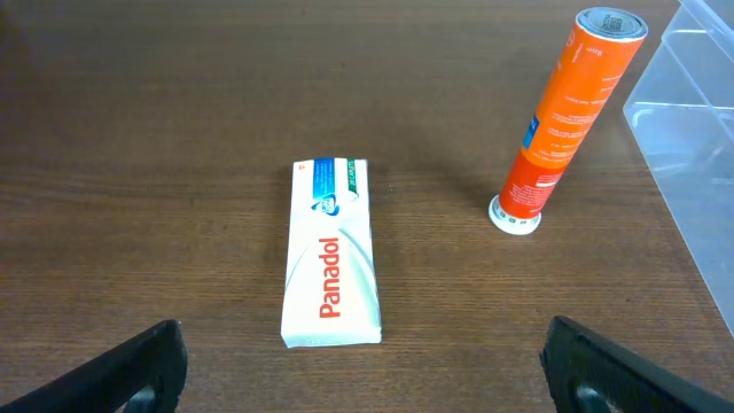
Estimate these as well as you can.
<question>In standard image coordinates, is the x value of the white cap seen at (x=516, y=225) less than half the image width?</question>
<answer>no</answer>
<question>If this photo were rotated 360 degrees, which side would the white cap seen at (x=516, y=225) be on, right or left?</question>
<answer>right</answer>
